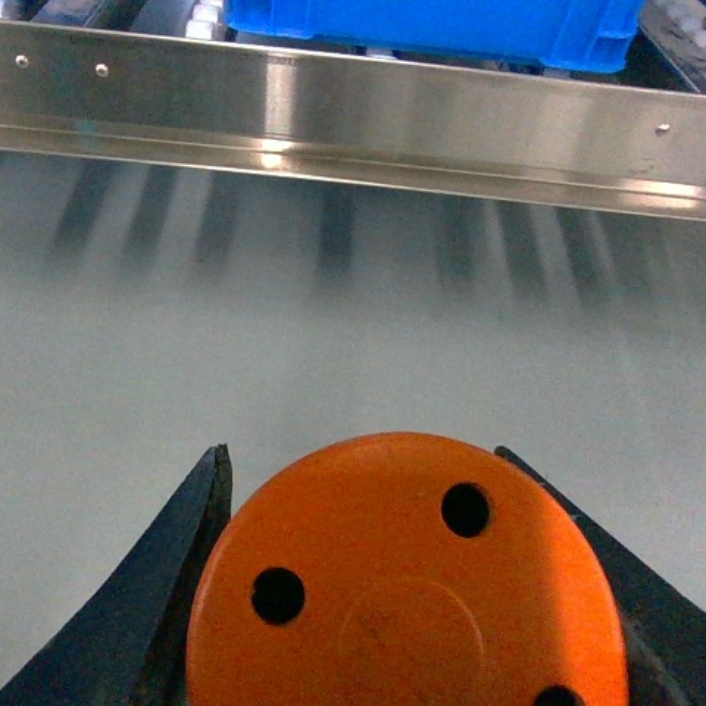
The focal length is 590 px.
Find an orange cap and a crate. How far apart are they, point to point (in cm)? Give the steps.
Orange cap: pixel (403, 569), depth ≈ 6.4 cm
Crate: pixel (580, 36), depth ≈ 44.4 cm
Offset across the image ≈ 35.0 cm
Depth offset = 44.4 - 6.4 = 38.0 cm
Straight-line distance = sqrt(offset across the image^2 + depth offset^2) = sqrt(35.0^2 + 38.0^2) = 51.7 cm
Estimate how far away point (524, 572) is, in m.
0.06
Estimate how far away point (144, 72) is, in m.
0.44
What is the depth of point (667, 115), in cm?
44.5
